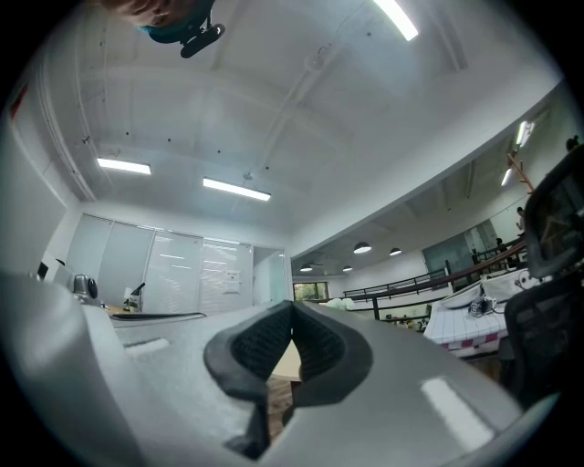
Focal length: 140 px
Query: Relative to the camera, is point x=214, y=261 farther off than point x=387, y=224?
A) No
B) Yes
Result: A
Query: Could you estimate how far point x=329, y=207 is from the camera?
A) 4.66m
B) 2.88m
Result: B
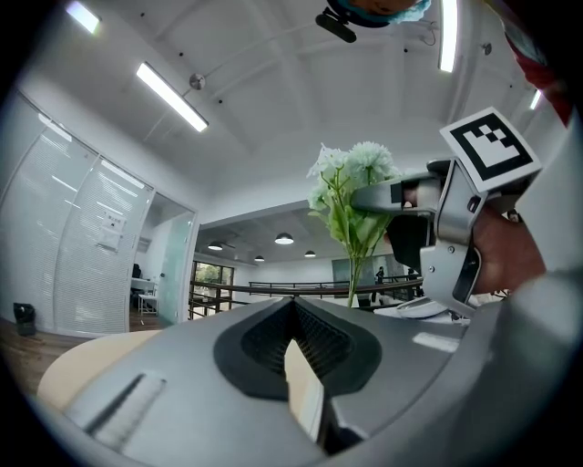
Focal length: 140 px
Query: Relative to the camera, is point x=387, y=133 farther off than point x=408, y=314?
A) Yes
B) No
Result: A
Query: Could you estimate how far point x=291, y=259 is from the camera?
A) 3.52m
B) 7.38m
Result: B
